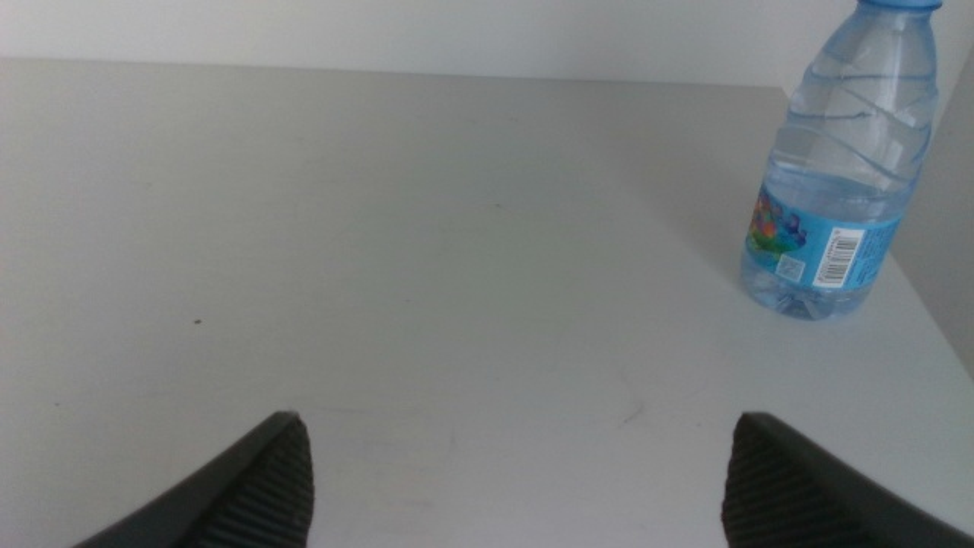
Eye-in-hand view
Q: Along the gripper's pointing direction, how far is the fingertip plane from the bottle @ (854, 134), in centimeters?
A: About 19.7 centimeters along the axis.
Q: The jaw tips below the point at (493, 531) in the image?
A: No.
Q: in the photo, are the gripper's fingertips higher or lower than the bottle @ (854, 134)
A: In the photo, the gripper's fingertips appear lower than the bottle @ (854, 134).
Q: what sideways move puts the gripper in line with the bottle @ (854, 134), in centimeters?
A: My estimate is 14.9 centimeters right.
